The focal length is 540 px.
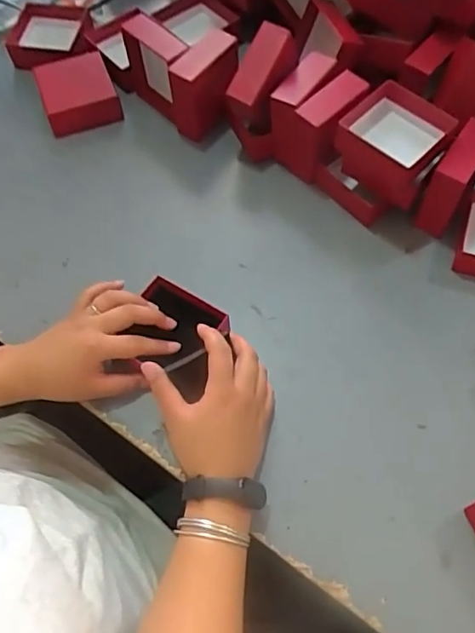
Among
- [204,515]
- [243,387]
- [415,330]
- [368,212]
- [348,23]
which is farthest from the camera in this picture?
[348,23]

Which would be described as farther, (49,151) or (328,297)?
(49,151)

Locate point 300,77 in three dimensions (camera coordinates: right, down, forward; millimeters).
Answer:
(73, -270, 633)

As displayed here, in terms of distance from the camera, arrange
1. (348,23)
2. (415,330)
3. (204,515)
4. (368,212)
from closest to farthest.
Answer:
(204,515)
(415,330)
(368,212)
(348,23)

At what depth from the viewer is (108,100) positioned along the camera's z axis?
2.297 feet

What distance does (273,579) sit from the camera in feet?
1.873

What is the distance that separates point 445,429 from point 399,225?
9.16 inches

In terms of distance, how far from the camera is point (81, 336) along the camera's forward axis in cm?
50.2

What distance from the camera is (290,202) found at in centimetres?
65.6

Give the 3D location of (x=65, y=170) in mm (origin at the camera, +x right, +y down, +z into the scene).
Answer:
(-216, -183, 711)

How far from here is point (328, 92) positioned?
623mm

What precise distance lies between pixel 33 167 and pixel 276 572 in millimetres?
572

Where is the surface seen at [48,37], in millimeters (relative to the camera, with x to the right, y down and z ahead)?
(-256, -378, 779)

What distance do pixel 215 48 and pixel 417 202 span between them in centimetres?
29.3

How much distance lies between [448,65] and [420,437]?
443 millimetres

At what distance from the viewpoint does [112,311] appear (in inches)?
20.13

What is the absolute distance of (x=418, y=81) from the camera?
0.652 m

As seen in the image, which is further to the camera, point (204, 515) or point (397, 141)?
point (397, 141)

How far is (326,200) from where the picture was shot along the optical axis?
64.7 centimetres

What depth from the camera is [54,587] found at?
30.8cm

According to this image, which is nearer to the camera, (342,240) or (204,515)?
(204,515)

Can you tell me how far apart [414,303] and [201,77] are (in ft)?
1.121

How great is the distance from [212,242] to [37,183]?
9.53 inches
